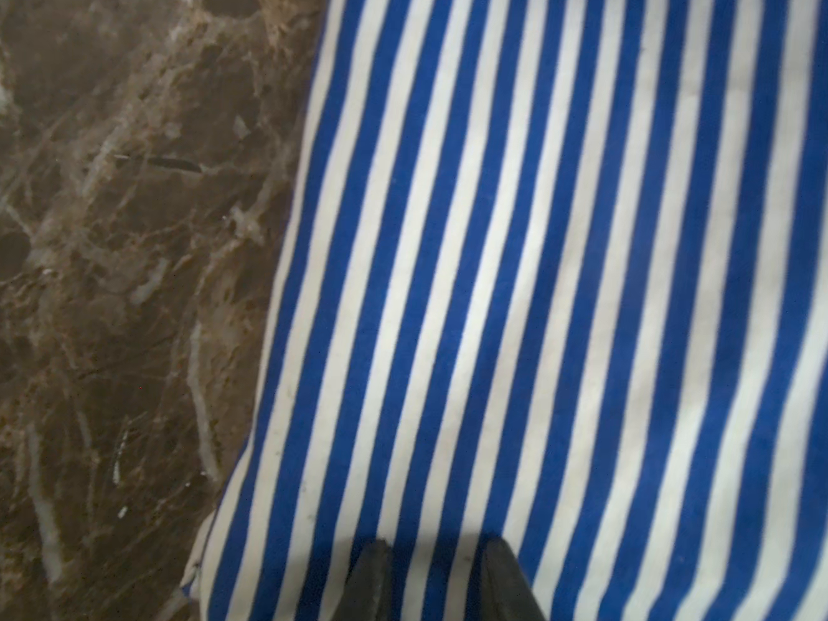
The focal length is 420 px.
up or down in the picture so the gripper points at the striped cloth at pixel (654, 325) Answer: up
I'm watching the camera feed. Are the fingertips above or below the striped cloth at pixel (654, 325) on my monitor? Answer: below
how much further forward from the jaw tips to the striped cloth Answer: 2 centimetres
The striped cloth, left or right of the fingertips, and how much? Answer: right: 5 centimetres
